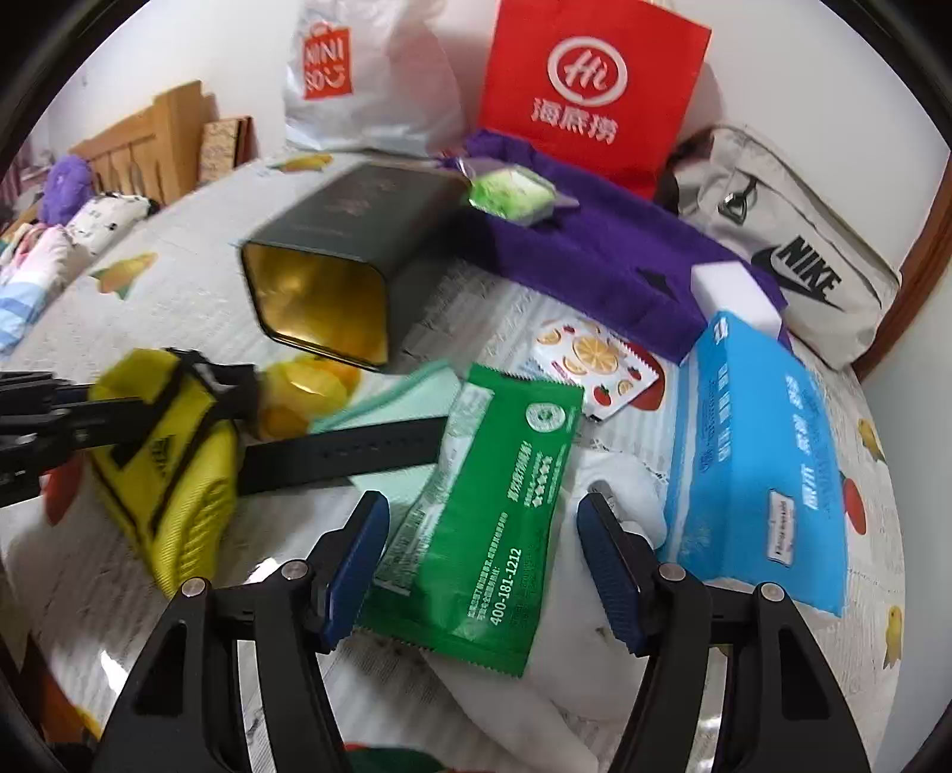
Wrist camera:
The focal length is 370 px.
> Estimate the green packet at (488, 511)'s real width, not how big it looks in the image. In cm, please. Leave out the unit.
4.7
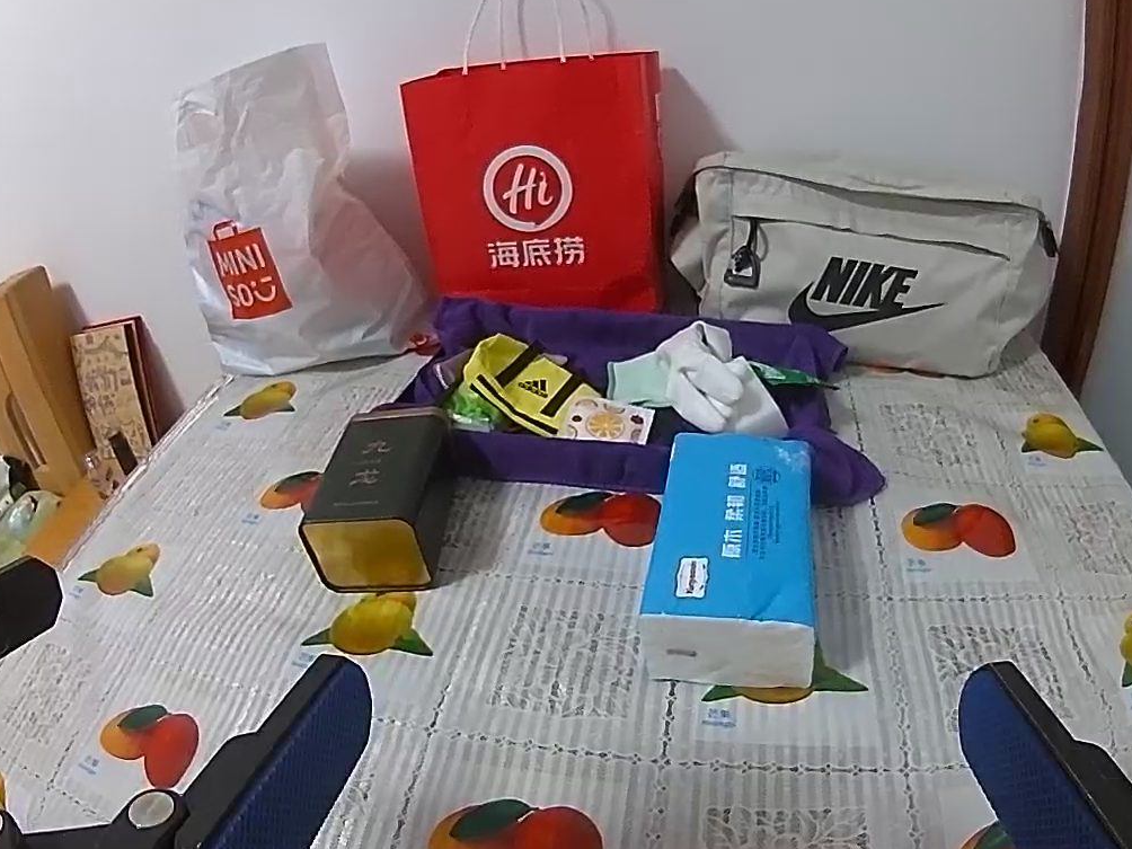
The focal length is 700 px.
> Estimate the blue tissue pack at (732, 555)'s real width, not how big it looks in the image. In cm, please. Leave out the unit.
8.6
